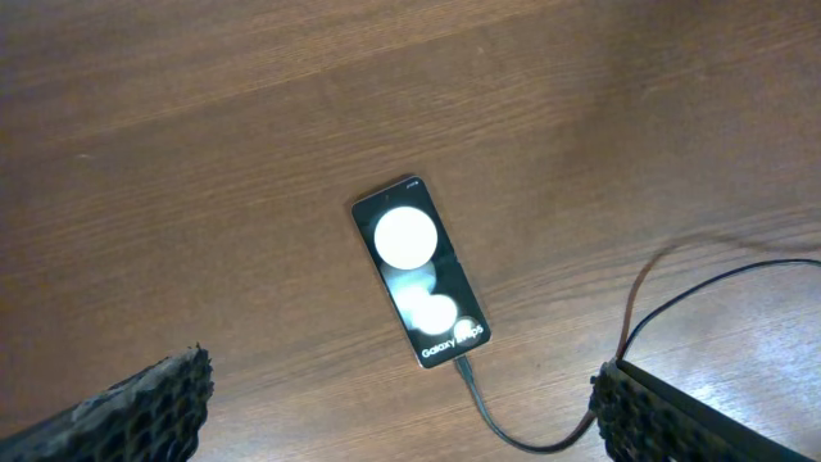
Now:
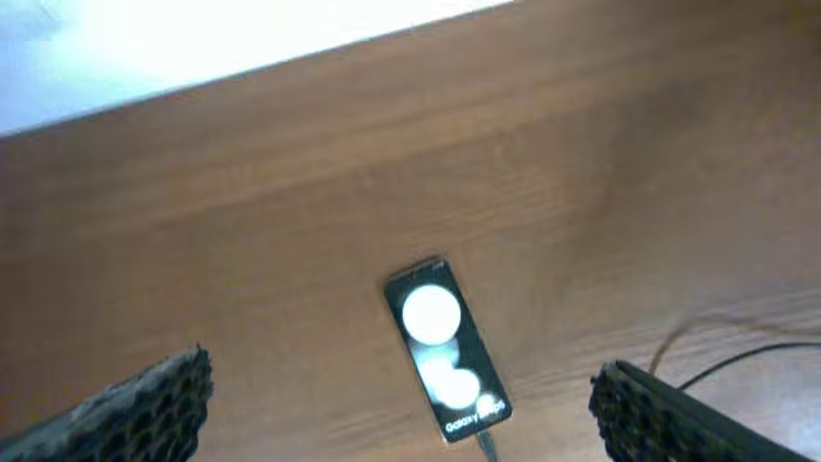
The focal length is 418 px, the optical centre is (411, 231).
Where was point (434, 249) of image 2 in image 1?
[407, 165]
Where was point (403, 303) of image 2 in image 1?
[374, 226]
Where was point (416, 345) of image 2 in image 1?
[389, 270]
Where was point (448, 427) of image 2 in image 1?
[424, 353]
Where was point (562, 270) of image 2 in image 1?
[547, 187]
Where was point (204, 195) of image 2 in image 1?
[138, 107]
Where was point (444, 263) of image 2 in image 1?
[419, 182]
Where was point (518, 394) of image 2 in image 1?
[497, 318]
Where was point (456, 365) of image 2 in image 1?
[432, 291]
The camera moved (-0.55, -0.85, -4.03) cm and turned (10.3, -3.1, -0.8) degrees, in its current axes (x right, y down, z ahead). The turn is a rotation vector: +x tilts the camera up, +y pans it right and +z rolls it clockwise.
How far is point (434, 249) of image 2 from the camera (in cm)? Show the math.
In image 1: (407, 165)
Lens distortion: small
Without the rotation = (407, 165) rotated by (-10.3, 3.1, 0.8) degrees = (430, 241)
Disparity in y = 241 − 249 = -8 px, too small to triangulate
Depth ≈ 43.2 cm
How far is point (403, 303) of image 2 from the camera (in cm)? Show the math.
In image 1: (374, 226)
Lens distortion: small
Without the rotation = (374, 226) rotated by (-10.3, 3.1, 0.8) degrees = (396, 301)
Disparity in x = 396 − 403 = -7 px, too small to triangulate
Depth ≈ 41.9 cm
